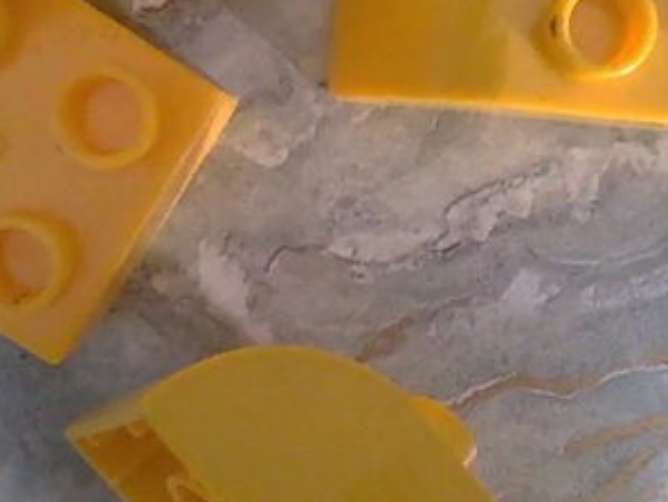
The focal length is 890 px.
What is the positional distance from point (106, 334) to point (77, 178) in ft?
0.090

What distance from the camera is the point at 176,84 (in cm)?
8.4

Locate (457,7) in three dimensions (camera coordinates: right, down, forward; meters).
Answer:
(0.012, -0.023, 0.085)

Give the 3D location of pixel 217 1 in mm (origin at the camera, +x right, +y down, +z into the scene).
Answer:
(-13, -28, 101)

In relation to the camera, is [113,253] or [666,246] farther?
[666,246]

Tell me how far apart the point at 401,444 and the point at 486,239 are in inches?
1.40

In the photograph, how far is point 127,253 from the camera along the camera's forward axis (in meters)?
0.085

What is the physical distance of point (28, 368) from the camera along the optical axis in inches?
4.15

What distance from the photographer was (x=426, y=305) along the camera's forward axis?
106mm

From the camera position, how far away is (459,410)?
10.8cm

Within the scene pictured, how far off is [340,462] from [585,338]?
1.75 inches

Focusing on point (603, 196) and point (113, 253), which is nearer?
point (113, 253)

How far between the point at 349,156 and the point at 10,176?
0.126 ft

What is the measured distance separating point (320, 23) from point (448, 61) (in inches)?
0.84

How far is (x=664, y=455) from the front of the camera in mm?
109

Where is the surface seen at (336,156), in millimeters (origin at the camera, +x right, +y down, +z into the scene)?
(0, -11, 104)

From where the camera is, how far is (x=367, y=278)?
0.346 ft

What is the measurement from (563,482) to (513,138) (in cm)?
4.3

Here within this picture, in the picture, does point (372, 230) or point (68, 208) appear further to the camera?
point (372, 230)

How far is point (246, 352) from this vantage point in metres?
0.075

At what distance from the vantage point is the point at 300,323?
0.347ft
